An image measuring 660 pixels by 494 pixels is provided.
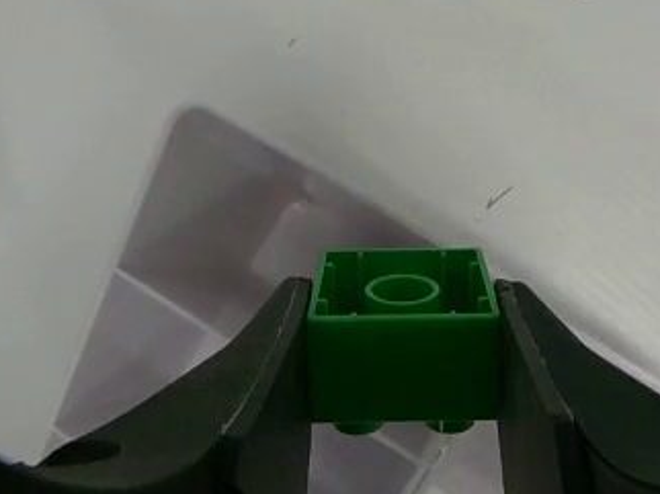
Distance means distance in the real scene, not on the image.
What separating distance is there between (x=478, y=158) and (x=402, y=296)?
180 millimetres

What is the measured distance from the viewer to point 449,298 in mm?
150

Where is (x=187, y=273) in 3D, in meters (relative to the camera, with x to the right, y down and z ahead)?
(-0.042, 0.007, 0.247)

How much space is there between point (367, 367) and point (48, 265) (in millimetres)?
240

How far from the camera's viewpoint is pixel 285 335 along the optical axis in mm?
115

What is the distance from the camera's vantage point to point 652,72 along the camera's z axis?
30.8 centimetres

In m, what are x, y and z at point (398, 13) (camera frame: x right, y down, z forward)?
(0.028, -0.096, 0.326)

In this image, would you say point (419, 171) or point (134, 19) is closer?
point (419, 171)

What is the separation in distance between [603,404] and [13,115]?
0.315m

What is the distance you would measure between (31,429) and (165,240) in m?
0.148

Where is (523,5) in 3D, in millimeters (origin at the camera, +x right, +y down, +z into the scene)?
(79, -99, 318)

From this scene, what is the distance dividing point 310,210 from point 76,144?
0.336ft

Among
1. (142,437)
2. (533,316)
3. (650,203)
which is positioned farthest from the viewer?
(650,203)

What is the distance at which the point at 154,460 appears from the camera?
7.3 centimetres

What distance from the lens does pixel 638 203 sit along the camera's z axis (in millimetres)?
306

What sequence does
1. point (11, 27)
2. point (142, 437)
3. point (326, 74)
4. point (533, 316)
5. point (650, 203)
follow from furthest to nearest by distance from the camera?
point (11, 27) → point (326, 74) → point (650, 203) → point (533, 316) → point (142, 437)

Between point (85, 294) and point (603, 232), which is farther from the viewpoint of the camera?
point (85, 294)

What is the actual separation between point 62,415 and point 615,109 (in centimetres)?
22.5

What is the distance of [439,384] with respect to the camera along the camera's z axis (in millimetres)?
133

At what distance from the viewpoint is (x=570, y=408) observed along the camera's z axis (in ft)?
0.280

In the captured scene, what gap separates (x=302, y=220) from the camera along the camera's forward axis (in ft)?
1.051

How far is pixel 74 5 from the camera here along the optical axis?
347 millimetres
